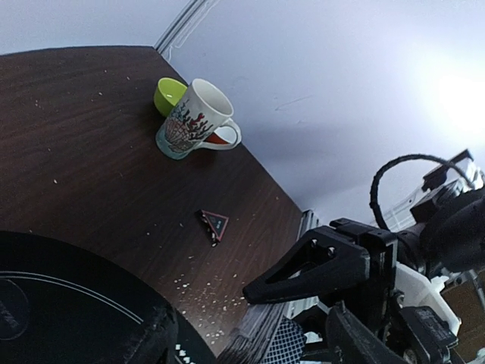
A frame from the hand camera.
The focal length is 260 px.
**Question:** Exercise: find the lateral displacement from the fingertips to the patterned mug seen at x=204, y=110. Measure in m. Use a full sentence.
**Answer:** The left/right gap between the gripper fingers and the patterned mug seen at x=204, y=110 measures 0.078 m left.

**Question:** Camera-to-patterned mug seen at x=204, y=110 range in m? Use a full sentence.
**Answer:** Measured from the camera, the patterned mug seen at x=204, y=110 is 0.391 m away.

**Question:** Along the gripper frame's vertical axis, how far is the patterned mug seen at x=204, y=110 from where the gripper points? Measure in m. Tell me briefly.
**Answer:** The gripper should go 0.037 m up.

